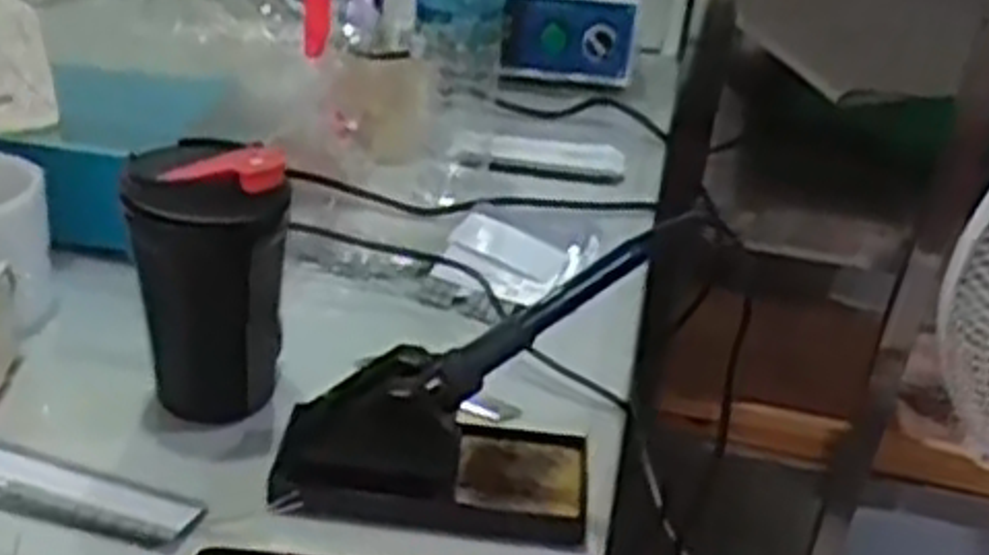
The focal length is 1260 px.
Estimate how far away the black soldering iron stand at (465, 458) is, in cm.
62.7
